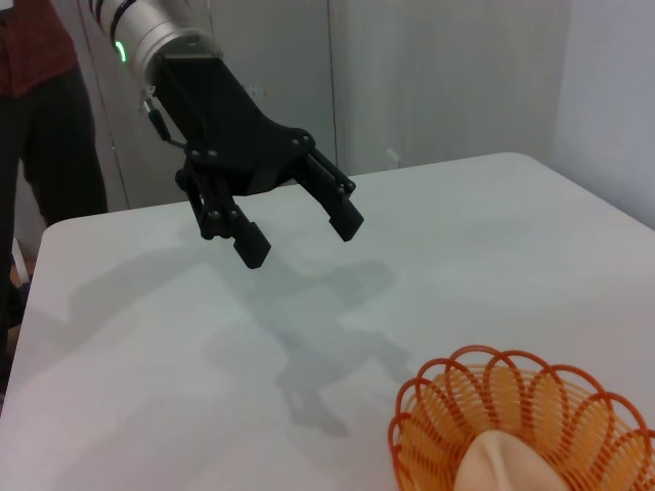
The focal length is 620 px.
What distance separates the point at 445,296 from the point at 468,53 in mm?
705

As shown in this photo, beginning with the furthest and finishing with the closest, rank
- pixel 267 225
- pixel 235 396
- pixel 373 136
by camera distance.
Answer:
pixel 373 136, pixel 267 225, pixel 235 396

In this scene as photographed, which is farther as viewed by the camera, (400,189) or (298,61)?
(298,61)

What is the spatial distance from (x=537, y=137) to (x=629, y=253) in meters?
0.363

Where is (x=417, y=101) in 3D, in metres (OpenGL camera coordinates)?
(0.185, 0.327, -1.391)

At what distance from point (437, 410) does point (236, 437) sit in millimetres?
135

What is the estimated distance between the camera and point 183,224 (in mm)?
686

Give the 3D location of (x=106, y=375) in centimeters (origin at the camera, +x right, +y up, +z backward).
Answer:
(-17.1, -9.7, -47.1)

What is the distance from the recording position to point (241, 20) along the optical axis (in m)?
1.820

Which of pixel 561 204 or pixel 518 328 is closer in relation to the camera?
pixel 518 328

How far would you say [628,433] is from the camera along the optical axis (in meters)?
0.355

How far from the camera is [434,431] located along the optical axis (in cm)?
37.3

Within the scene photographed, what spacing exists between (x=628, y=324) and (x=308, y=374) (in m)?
0.267

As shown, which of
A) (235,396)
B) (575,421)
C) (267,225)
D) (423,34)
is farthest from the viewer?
(423,34)

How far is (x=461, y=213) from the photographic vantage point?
696 millimetres

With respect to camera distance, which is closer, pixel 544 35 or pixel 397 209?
pixel 397 209

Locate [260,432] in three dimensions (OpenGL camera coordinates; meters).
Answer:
(-0.050, -0.124, -0.418)

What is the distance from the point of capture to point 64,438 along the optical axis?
0.417 meters

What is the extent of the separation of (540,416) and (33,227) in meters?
1.830

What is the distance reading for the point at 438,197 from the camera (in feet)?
2.404

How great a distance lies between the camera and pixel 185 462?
0.396 metres

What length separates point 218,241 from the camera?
64.9 cm

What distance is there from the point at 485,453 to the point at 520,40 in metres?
0.764
